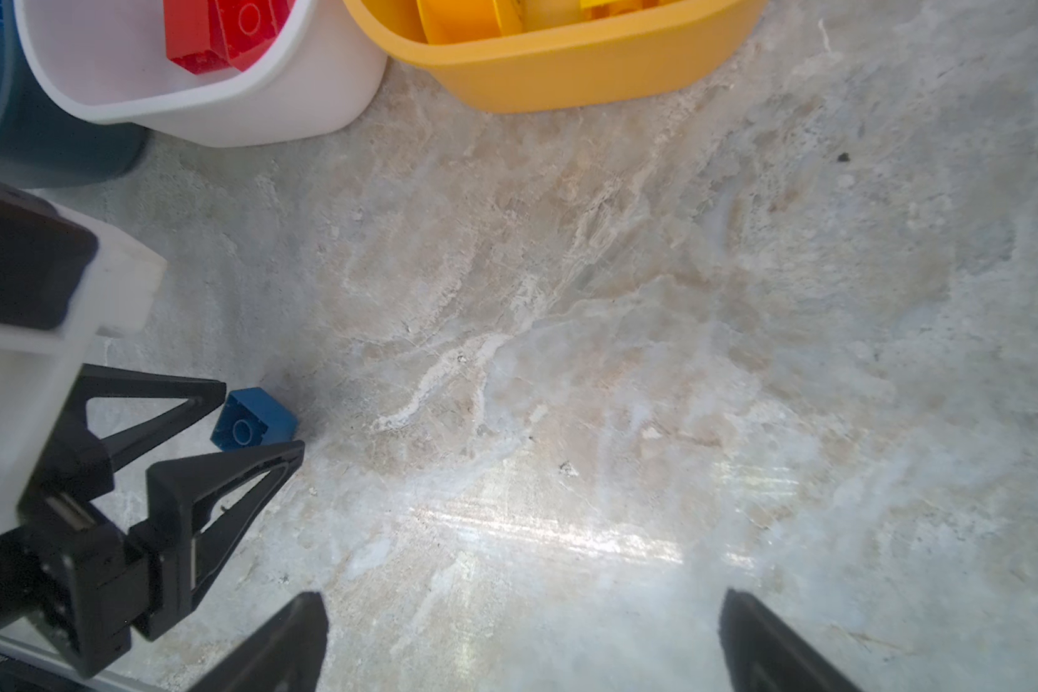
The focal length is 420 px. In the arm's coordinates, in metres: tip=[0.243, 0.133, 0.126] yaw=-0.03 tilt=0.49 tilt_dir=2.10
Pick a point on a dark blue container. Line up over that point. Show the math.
Dark blue container: pixel (44, 147)
Where the gripper would land: (586, 472)
Offset right in the image ≈ -0.275 m
Offset up in the image ≈ 0.155 m
Image right, in the arm's axes = (cos(yaw), sin(yaw)) = (cos(-0.03), sin(-0.03)) = (1.000, -0.030)
Image up, in the arm's axes = (-sin(yaw), cos(yaw)) = (0.030, 1.000)
Move = offset right * image right + offset up * image up = -0.275 * (1.000, -0.030) + 0.155 * (0.030, 1.000) = (-0.270, 0.163) m
Target = tip + move = (0.243, 0.133) + (-0.270, 0.163) = (-0.027, 0.296) m
Length of the move = sqrt((-0.270)^2 + 0.163^2) = 0.315 m
Lined up to begin with (within 0.02 m)? 0.315 >= 0.02, so no
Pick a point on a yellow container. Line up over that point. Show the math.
Yellow container: pixel (570, 64)
Where the gripper would land: (586, 472)
Offset right in the image ≈ 0.000 m
Offset up in the image ≈ 0.146 m
Image right, in the arm's axes = (cos(yaw), sin(yaw)) = (cos(-0.03), sin(-0.03)) = (1.000, -0.030)
Image up, in the arm's axes = (-sin(yaw), cos(yaw)) = (0.030, 1.000)
Move = offset right * image right + offset up * image up = 0.000 * (1.000, -0.030) + 0.146 * (0.030, 1.000) = (0.004, 0.146) m
Target = tip + move = (0.243, 0.133) + (0.004, 0.146) = (0.247, 0.279) m
Length of the move = sqrt(0.004^2 + 0.146^2) = 0.146 m
Lined up to begin with (within 0.02 m)? 0.146 >= 0.02, so no
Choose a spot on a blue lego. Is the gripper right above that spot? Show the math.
Blue lego: pixel (256, 421)
Where the gripper would land: (586, 472)
Offset right in the image ≈ -0.180 m
Offset up in the image ≈ 0.019 m
Image right, in the arm's axes = (cos(yaw), sin(yaw)) = (cos(-0.03), sin(-0.03)) = (1.000, -0.030)
Image up, in the arm's axes = (-sin(yaw), cos(yaw)) = (0.030, 1.000)
Move = offset right * image right + offset up * image up = -0.180 * (1.000, -0.030) + 0.019 * (0.030, 1.000) = (-0.179, 0.024) m
Target = tip + move = (0.243, 0.133) + (-0.179, 0.024) = (0.064, 0.157) m
Length of the move = sqrt((-0.179)^2 + 0.024^2) = 0.181 m
Lined up (within 0.02 m)? 0.181 >= 0.02, so no
